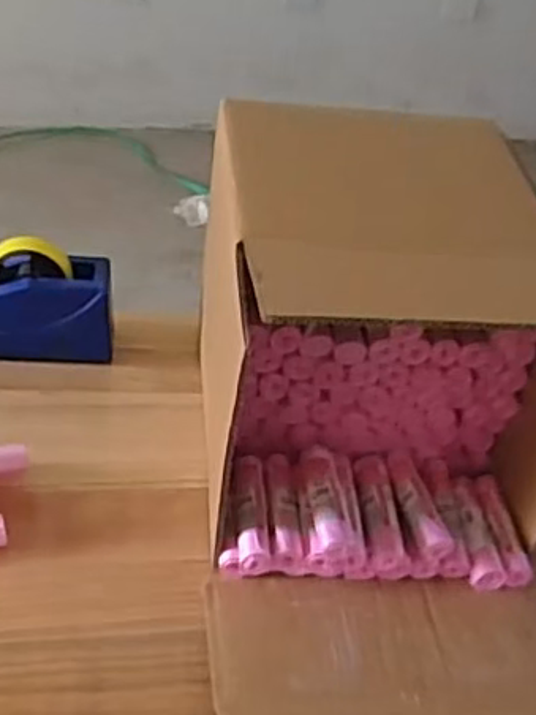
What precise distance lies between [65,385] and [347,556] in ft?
1.31

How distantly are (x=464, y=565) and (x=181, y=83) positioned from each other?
187.2 centimetres

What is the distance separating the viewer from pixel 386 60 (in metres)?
2.56

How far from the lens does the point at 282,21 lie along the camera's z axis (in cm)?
243.6

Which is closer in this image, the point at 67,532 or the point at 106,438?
the point at 67,532

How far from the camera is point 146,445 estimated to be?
3.040 ft

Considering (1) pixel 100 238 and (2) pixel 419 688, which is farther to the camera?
(1) pixel 100 238

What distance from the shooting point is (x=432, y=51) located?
8.474 feet

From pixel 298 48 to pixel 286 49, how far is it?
3.1 centimetres

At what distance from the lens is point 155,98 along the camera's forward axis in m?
2.44

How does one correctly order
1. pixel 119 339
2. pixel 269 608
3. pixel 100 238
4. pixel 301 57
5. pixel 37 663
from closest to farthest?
pixel 37 663, pixel 269 608, pixel 119 339, pixel 100 238, pixel 301 57

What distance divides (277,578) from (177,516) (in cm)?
11.6

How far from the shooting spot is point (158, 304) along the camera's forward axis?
1.75m

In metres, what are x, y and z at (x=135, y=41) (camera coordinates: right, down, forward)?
(-0.330, -0.755, 2.385)

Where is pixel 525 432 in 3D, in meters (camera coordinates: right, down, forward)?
(0.243, 0.074, 0.858)

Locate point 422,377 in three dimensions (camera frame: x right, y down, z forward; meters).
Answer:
(0.140, 0.021, 0.827)

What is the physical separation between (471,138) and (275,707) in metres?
0.59

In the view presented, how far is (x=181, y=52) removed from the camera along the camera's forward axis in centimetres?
239.6

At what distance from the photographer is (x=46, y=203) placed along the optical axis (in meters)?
2.12

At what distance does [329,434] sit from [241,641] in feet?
0.71

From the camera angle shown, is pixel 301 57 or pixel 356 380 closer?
pixel 356 380

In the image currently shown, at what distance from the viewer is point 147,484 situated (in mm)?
882

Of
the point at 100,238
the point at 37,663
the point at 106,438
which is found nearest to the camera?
the point at 37,663
